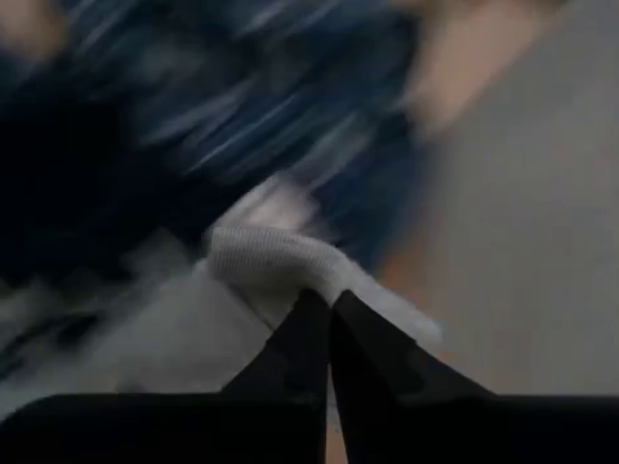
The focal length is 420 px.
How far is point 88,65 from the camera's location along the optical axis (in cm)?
25.4

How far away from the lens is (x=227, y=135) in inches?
10.73

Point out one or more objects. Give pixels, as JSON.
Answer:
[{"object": "grey garment", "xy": [281, 263]}]

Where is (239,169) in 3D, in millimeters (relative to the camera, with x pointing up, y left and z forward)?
(41, 47, 273)

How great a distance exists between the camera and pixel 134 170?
0.833ft

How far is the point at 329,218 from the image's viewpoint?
297 millimetres

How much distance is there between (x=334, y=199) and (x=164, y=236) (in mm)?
120

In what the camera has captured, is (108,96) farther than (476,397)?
Yes

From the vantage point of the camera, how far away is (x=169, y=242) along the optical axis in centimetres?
25.4

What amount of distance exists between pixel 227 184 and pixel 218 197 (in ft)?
0.035

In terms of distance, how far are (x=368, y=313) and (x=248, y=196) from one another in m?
0.190

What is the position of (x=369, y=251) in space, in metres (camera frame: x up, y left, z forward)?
(-0.014, -0.042, 0.297)

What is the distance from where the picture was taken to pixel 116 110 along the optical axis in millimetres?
254

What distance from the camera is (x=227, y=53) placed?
281 millimetres

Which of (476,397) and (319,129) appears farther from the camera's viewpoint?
(319,129)

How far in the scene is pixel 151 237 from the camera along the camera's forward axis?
0.252 m

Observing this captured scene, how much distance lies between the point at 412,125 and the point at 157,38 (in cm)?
19.9

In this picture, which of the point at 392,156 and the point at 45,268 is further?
the point at 392,156
